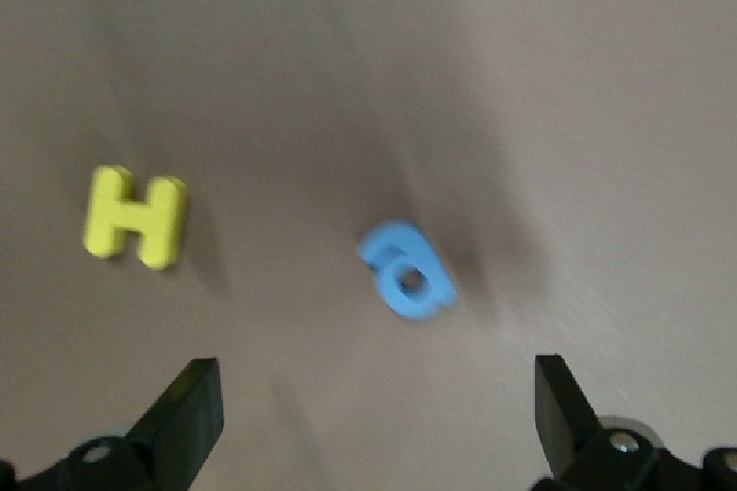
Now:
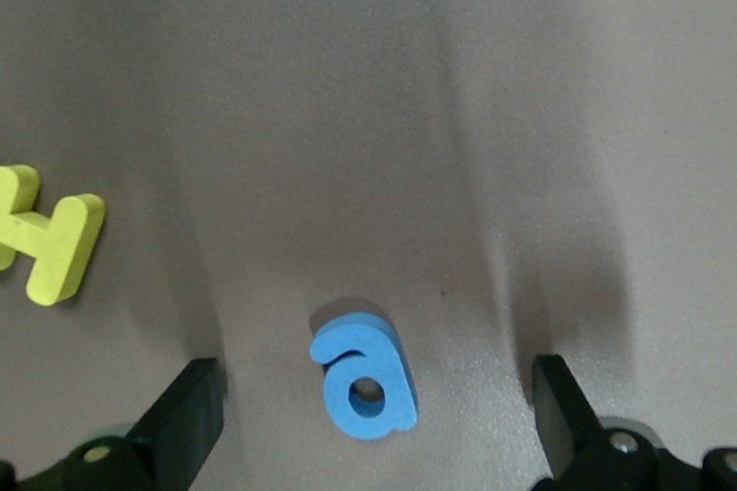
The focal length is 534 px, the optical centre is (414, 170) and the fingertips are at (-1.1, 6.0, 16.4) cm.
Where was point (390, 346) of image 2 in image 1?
[423, 242]
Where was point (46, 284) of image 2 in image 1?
[155, 251]
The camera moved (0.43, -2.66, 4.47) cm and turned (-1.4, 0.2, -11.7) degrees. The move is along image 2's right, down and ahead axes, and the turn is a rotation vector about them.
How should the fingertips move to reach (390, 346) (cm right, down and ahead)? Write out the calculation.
In image 1: (423, 242)
Lens distortion: small
With the camera's turn undone = (423, 242) rotated by (1.4, -0.2, 11.7) degrees = (408, 229)
Shift in y = 229 - 346 = -117 px
Pixels from centre = 229 - 170 = 59 px
Depth = (focal length * move down - pixels from centre * move ahead) / shift = (534 * (-2.66) - 59 * 4.47) / (-117) = (-1420.44 - 263.73) / (-117) = -1684.17 / (-117) = 14.4 cm
Right of the camera = (x - centre x) * depth / focal length = (390 - 414) * 14.4 / 534 = -0.6 cm
Down from the camera = (y - centre y) * depth / focal length = (346 - 170) * 14.4 / 534 = 4.7 cm
Offset = (right, down, depth) - fingertips = (-0.6, 4.7, 14.4) - (-1.1, 6.0, 16.4) = (0.5, -1.3, -2.0) cm
Would the fingertips close on that exact spot? maybe
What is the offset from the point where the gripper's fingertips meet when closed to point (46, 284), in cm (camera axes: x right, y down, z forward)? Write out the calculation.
In image 1: (155, 251)
Lens distortion: small
With the camera's turn undone = (155, 251) rotated by (1.4, -0.2, 11.7) degrees = (144, 184)
Shift in y = 184 - 284 = -100 px
Pixels from centre = 184 - 170 = 14 px
Depth = (focal length * move down - pixels from centre * move ahead) / shift = (534 * (-2.66) - 14 * 4.47) / (-100) = (-1420.44 - 62.58) / (-100) = -1483.02 / (-100) = 14.8 cm
Right of the camera = (x - centre x) * depth / focal length = (46 - 414) * 14.8 / 534 = -10.2 cm
Down from the camera = (y - centre y) * depth / focal length = (284 - 170) * 14.8 / 534 = 3.2 cm
Offset = (right, down, depth) - fingertips = (-10.2, 3.2, 14.8) - (-1.1, 6.0, 16.4) = (-9.1, -2.8, -1.6) cm
Would the fingertips close on that exact spot? no
